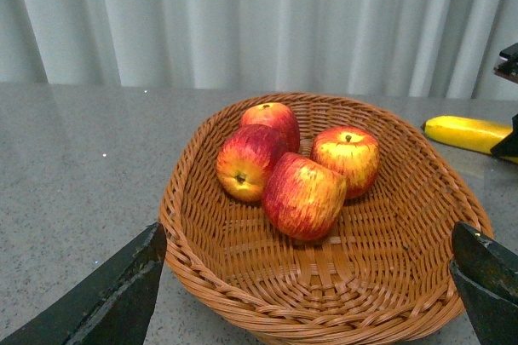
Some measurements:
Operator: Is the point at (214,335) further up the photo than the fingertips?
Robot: no
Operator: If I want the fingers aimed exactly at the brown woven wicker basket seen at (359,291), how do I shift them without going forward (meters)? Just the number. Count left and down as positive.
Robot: (-0.05, 0.14)
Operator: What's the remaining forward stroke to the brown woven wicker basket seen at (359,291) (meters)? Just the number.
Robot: 0.09
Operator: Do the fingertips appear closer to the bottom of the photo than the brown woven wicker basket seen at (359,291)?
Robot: no
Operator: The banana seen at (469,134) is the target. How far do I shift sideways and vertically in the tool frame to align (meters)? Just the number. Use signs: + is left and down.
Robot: (-0.26, 0.13)
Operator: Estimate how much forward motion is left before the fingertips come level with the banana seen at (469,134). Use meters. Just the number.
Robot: 0.33
